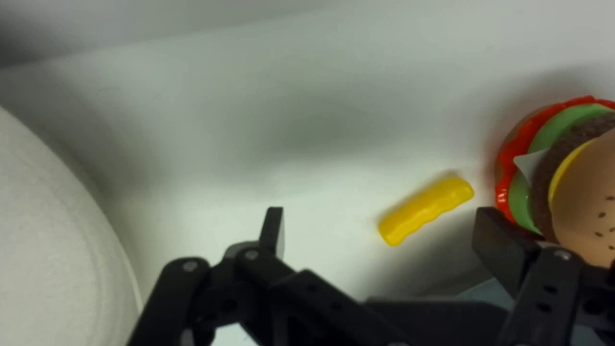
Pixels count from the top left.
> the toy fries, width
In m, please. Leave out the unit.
0.015
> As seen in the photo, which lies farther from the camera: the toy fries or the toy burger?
toy fries
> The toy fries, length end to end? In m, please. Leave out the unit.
0.053
